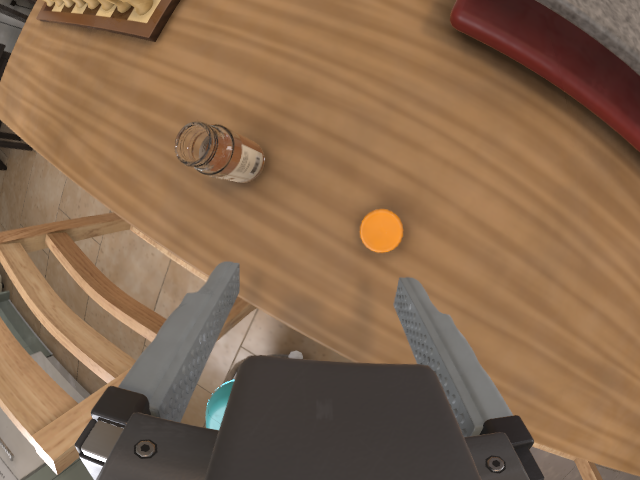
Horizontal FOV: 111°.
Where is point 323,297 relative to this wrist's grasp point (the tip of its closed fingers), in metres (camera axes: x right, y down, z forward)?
(0.004, 0.032, 0.149)

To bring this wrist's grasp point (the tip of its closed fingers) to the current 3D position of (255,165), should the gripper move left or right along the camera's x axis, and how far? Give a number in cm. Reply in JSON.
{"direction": "left", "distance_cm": 5.8}

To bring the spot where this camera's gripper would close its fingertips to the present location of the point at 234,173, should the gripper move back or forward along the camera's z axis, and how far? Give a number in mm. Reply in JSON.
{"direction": "forward", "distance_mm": 103}

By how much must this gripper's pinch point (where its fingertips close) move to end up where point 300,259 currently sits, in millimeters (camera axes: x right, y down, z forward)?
(-18, -4, 151)

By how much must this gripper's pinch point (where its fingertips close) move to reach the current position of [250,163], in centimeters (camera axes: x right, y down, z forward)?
(-6.1, -9.1, 11.6)

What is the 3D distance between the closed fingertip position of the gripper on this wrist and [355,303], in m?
0.152

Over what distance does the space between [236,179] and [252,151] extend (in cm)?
3.0

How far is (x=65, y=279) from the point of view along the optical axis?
4.491ft

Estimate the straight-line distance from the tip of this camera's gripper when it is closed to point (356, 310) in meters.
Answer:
0.155

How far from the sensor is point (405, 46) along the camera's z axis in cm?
28.1

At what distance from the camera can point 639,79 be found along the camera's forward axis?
19.4 cm

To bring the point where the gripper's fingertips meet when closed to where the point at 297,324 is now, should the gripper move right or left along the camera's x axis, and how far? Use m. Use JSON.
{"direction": "left", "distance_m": 0.022}

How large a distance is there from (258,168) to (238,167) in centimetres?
3.9

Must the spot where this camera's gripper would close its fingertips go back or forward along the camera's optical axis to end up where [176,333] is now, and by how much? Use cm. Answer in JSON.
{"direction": "back", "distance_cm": 6.9}

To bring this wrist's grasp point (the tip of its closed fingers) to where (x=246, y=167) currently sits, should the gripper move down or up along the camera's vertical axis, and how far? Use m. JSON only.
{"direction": "up", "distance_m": 0.086}

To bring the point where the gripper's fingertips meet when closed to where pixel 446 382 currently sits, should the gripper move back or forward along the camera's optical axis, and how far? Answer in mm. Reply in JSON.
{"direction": "back", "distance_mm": 74}

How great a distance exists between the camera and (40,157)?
1364 millimetres

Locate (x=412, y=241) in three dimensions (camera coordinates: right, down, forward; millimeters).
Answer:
(85, 1, 296)

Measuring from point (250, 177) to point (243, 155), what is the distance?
0.042 m

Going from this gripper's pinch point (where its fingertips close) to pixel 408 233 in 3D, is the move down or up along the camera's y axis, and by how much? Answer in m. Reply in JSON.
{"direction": "up", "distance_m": 0.029}
